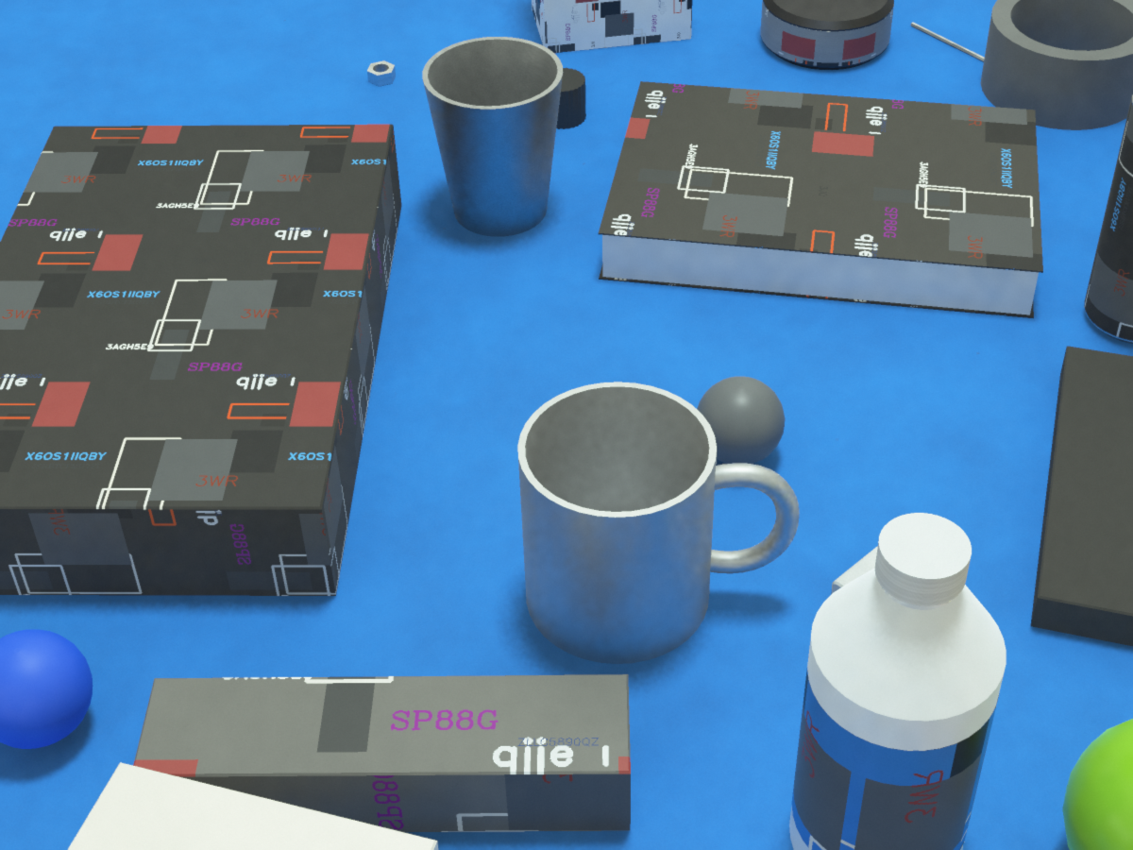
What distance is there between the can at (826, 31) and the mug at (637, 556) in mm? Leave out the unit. 508
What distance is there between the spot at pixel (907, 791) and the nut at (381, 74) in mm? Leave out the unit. 653
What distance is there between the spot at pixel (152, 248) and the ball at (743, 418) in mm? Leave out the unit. 317
